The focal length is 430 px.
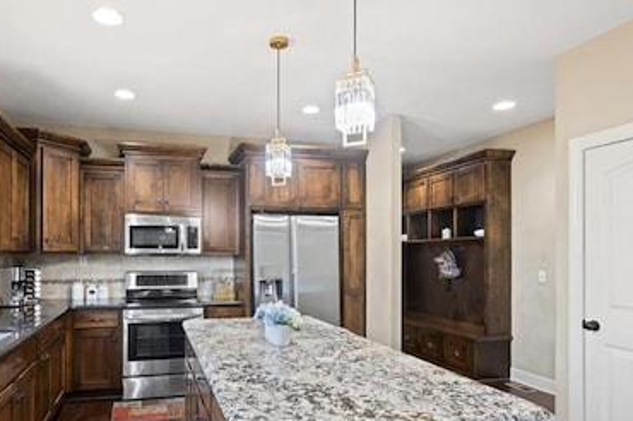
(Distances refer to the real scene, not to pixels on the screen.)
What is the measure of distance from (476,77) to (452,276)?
2702 mm

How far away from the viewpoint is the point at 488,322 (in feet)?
16.7

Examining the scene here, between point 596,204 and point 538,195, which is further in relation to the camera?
point 538,195

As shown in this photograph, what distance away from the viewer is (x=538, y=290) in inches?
191

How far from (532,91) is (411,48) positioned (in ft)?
4.98

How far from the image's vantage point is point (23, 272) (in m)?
3.81

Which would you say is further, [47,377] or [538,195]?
[538,195]

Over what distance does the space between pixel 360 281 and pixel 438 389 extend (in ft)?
10.4

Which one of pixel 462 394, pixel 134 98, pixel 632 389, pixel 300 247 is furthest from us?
pixel 300 247

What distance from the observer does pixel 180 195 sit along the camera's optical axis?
442 cm

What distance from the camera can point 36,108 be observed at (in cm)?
395

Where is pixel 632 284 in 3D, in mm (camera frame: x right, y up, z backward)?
(1856, -476, -2901)

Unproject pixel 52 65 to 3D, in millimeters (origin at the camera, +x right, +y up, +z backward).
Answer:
(-1984, 1069, -3080)

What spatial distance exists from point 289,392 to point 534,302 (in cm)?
416

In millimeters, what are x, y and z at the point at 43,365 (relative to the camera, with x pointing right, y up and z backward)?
(-1997, -1129, -2791)

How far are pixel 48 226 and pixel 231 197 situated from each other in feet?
6.19

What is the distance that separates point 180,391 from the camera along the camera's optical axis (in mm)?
3961

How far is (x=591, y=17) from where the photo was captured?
2.98 m

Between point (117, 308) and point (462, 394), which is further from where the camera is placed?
point (117, 308)

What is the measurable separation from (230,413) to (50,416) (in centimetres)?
273

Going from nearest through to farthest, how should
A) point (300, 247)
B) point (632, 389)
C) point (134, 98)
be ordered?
1. point (632, 389)
2. point (134, 98)
3. point (300, 247)

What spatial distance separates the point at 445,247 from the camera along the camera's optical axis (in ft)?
19.8

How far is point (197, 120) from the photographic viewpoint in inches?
177
